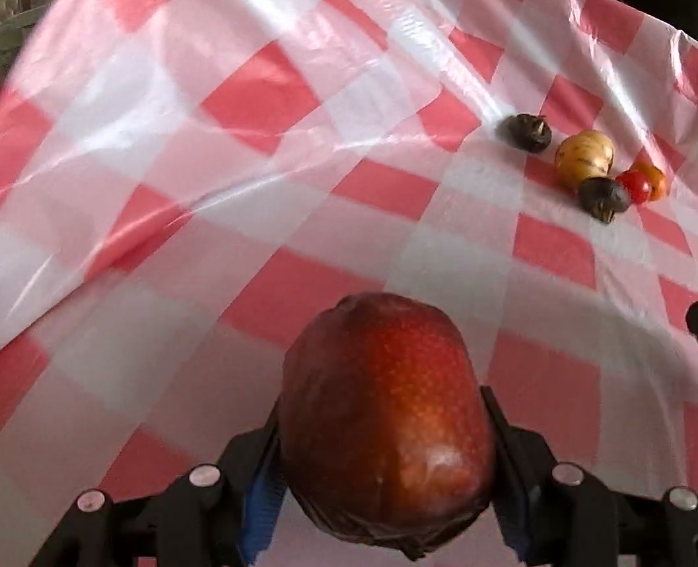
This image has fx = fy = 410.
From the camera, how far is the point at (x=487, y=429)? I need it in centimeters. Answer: about 8.1 cm
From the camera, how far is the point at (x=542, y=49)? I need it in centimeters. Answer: about 31.0 cm
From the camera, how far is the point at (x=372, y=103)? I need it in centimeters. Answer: about 25.6 cm
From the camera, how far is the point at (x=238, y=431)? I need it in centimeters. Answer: about 13.3 cm
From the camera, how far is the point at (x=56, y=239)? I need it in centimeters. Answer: about 14.8 cm
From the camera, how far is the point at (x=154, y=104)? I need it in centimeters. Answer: about 17.2 cm
